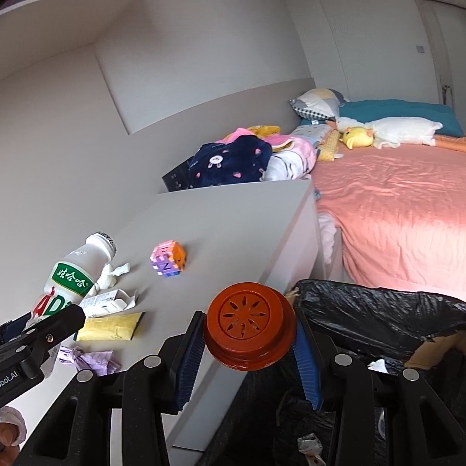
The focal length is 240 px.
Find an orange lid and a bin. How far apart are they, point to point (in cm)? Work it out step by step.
Orange lid: at (250, 326), depth ≈ 9.8 cm
Bin: at (382, 306), depth ≈ 30.7 cm
Gap in the image plane ≈ 20.5 cm
Depth gap = 30.7 − 9.8 = 20.9 cm
Distance = √(gap in the image plane² + depth gap²) = √(20.5² + 20.9²) = 29.3 cm
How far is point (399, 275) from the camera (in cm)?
77.5
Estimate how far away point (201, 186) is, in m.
0.719
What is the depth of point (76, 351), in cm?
24.9
